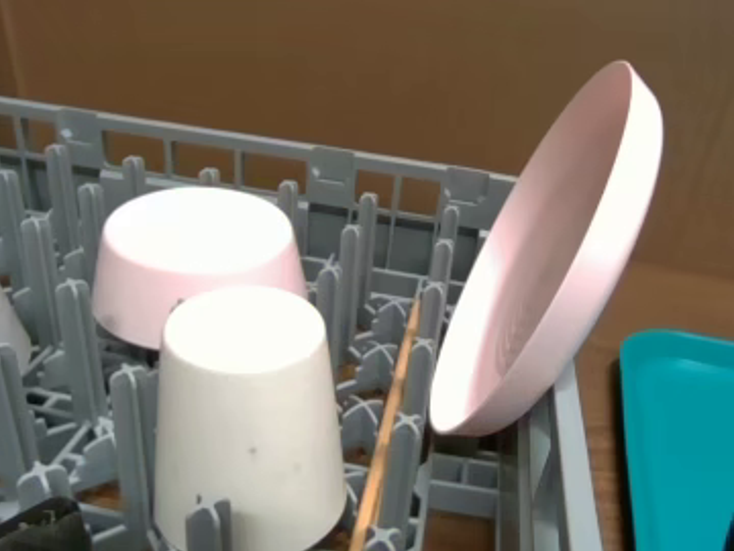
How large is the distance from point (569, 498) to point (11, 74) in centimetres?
63.1

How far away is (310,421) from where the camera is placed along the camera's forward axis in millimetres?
235

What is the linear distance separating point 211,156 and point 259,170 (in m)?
0.045

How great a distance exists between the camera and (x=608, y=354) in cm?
45.1

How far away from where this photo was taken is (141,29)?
0.586m

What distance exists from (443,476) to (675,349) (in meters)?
0.222

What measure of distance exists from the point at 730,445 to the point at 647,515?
96mm

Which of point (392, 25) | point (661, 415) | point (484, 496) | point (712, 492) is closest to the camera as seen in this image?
point (484, 496)

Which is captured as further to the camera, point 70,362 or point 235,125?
point 235,125

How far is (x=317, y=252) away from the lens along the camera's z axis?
508 mm

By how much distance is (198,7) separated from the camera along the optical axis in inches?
22.32

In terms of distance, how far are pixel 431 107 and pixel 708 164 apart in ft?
0.787

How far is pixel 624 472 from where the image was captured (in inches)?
13.73

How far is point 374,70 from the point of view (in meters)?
0.564

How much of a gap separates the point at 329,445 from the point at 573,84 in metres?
0.407

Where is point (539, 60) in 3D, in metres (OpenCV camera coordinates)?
(0.140, -0.174, 0.533)

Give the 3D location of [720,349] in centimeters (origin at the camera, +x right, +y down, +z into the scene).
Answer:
(24.7, 5.2, 44.4)

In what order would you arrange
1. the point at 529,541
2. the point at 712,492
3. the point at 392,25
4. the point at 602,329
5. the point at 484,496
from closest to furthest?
the point at 529,541, the point at 484,496, the point at 712,492, the point at 602,329, the point at 392,25

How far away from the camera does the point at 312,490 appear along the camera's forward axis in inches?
9.50

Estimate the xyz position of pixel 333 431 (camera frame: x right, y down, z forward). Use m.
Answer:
(-0.012, 0.059, 0.251)

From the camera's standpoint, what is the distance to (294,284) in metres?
0.360

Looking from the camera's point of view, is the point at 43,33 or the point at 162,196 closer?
the point at 162,196

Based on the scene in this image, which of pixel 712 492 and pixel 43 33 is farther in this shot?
pixel 43 33
